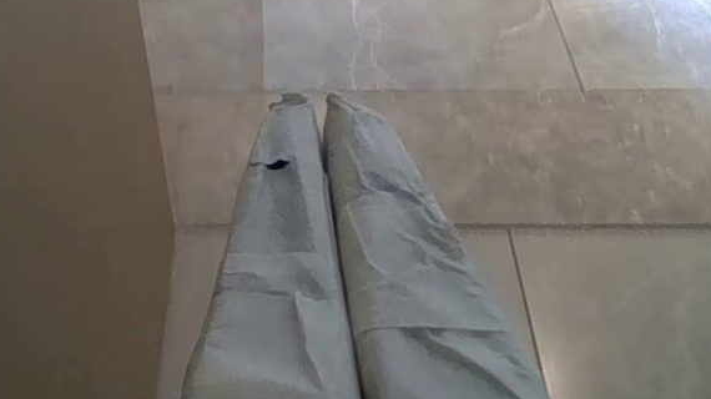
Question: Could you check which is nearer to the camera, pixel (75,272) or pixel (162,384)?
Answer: pixel (75,272)

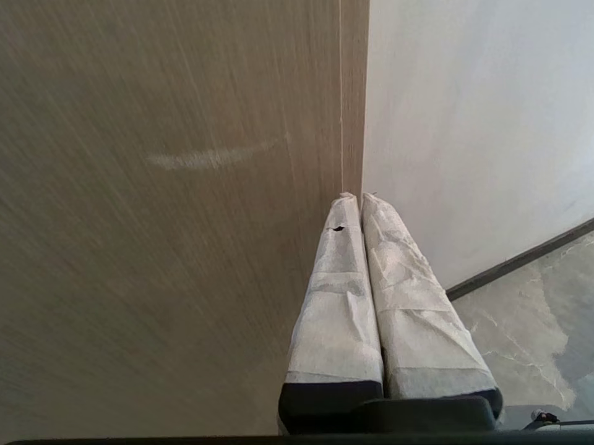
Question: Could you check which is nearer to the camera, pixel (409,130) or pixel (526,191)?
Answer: pixel (409,130)

